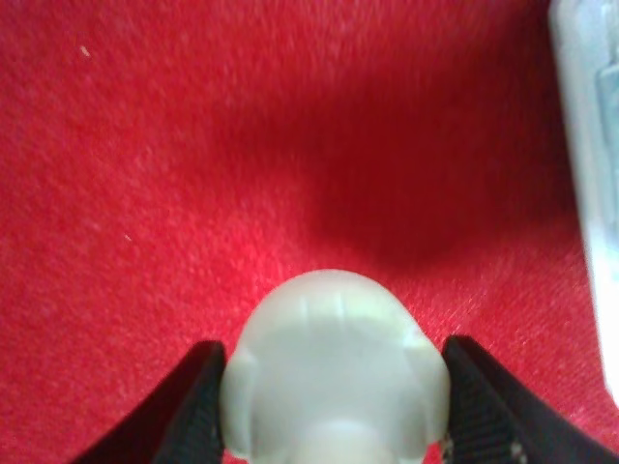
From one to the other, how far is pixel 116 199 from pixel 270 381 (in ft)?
0.296

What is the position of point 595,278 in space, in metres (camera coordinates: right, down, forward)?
(0.080, 0.012, 0.170)

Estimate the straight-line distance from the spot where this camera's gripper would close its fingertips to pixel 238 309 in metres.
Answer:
0.064

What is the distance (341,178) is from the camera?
0.167 metres

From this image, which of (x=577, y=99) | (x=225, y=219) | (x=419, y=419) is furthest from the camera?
(x=225, y=219)

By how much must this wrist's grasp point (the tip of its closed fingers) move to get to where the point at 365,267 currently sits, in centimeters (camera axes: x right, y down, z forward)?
(1.2, -2.1, 5.3)

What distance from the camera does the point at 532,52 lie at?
6.07 inches

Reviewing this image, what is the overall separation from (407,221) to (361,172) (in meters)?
0.020

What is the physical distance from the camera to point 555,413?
0.092 metres

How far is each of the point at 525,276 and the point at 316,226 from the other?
65 millimetres

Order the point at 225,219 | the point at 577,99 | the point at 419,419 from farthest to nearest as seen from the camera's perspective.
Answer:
the point at 225,219, the point at 577,99, the point at 419,419

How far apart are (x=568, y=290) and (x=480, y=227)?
1.38 inches

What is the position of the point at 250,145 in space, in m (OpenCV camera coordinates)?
(-0.018, -0.025, 0.163)

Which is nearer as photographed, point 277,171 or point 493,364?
point 493,364

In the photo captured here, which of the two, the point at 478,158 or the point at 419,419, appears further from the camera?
the point at 478,158

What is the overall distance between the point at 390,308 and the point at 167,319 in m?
0.093

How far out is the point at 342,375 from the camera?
4.00 inches

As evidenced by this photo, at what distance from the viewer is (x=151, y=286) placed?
7.04 inches

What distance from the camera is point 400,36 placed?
0.501ft

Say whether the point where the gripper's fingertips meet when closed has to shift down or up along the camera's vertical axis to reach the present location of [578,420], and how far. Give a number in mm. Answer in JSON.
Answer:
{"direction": "down", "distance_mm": 31}

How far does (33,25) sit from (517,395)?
0.470 feet

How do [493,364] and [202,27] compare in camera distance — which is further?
[202,27]

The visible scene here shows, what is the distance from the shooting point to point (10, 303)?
0.181 metres

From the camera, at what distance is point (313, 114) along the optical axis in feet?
0.525

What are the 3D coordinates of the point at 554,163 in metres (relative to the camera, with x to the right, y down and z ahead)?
(0.067, -0.020, 0.165)

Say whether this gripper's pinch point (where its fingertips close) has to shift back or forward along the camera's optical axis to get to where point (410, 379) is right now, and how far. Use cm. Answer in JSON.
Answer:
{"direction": "back", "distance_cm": 2.0}

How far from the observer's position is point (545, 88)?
0.517 feet
